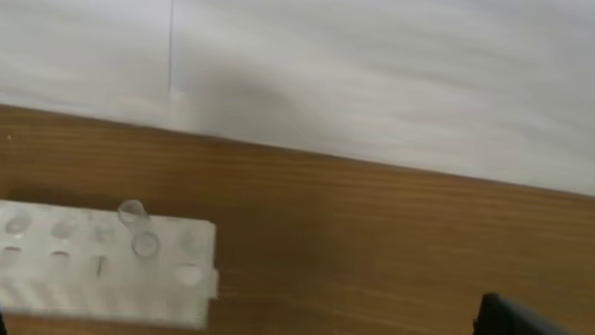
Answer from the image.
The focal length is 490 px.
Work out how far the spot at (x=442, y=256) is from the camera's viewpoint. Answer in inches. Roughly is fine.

19 inches.

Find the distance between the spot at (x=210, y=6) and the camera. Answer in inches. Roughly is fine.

14 inches.

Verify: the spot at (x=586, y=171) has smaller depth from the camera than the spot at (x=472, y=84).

No.

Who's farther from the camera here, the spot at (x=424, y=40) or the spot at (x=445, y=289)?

The spot at (x=445, y=289).

